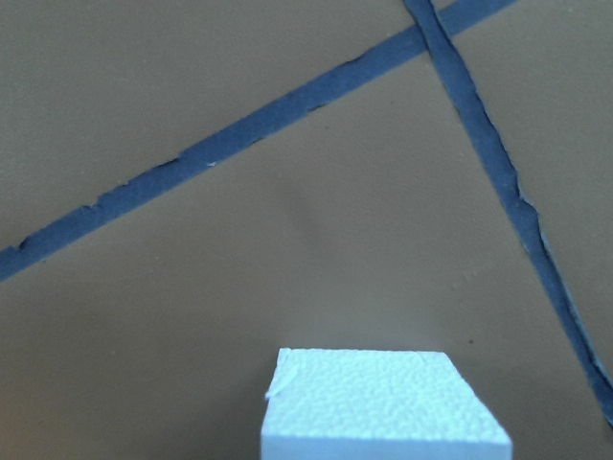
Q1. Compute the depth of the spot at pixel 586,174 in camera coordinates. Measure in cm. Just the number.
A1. 15.2

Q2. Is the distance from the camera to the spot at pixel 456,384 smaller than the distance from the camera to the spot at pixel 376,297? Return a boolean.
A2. true

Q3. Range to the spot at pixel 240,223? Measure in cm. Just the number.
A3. 15.8

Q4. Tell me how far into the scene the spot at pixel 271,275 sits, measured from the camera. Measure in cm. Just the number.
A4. 15.9

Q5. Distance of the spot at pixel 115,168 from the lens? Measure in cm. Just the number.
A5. 15.8

